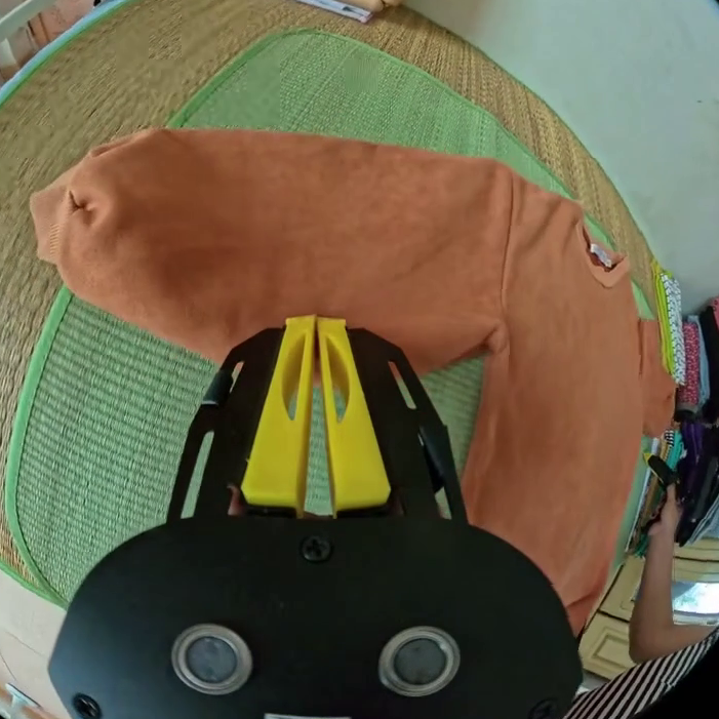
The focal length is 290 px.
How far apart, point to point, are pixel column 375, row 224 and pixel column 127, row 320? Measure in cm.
23.2

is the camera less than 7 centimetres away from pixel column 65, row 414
No

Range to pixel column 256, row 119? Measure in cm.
21.6

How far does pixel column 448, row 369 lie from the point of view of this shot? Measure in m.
0.283

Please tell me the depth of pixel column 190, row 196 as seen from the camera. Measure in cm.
18.5

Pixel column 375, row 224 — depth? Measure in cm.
25.3

